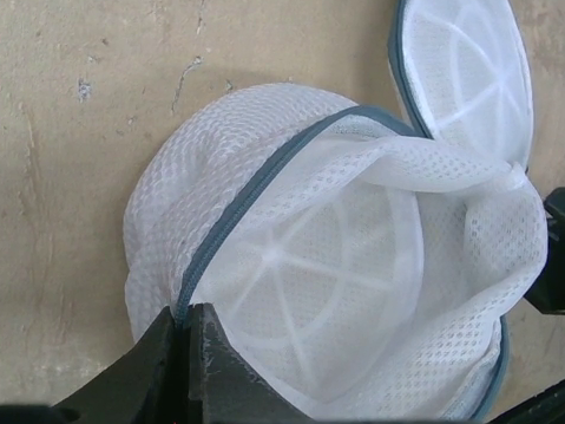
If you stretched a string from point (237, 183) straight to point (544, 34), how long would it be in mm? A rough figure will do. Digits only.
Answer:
393
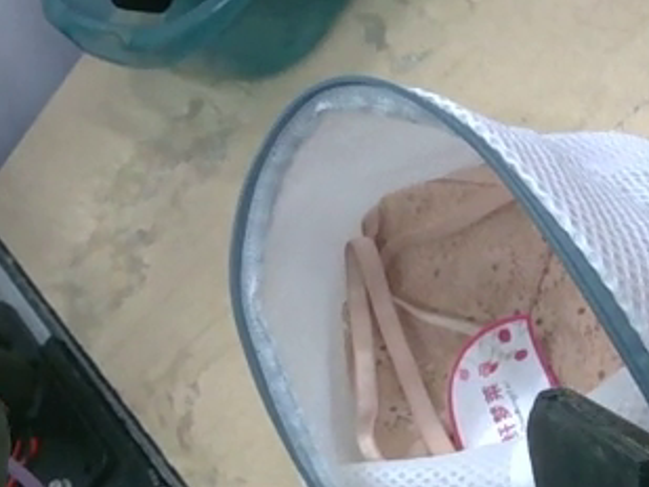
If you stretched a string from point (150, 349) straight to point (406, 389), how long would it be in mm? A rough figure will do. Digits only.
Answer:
227
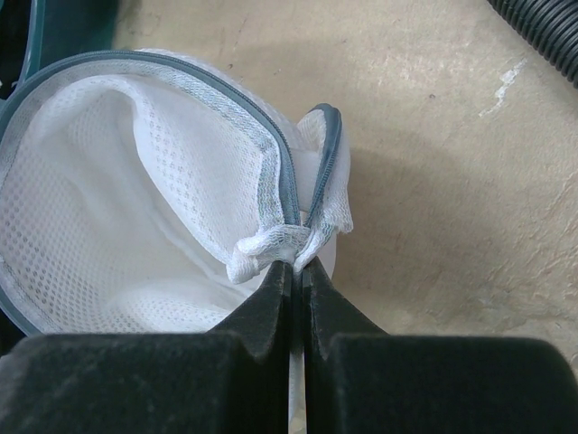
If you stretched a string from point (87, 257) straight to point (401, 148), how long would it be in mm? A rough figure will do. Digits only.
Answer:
165
